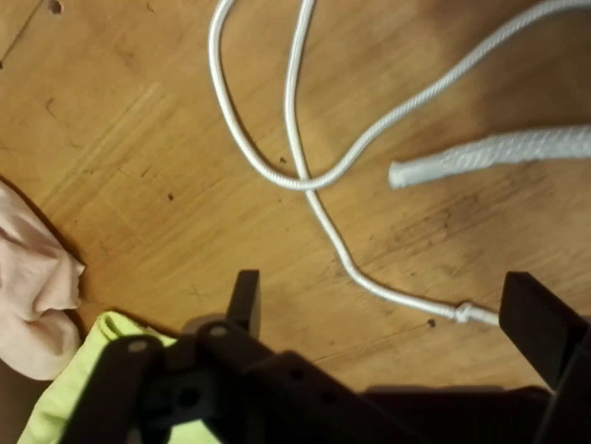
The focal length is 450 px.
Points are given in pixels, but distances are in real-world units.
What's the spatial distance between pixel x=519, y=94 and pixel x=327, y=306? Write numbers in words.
eighteen centimetres
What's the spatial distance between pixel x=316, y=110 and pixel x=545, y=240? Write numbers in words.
fourteen centimetres
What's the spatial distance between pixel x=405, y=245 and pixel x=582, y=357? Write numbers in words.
eighteen centimetres
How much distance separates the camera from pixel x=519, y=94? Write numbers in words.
twenty-two centimetres
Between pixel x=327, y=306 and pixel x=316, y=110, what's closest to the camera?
pixel x=316, y=110
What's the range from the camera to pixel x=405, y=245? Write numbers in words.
twenty-eight centimetres
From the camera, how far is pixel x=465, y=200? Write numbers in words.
twenty-five centimetres
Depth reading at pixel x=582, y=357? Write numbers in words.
ten centimetres
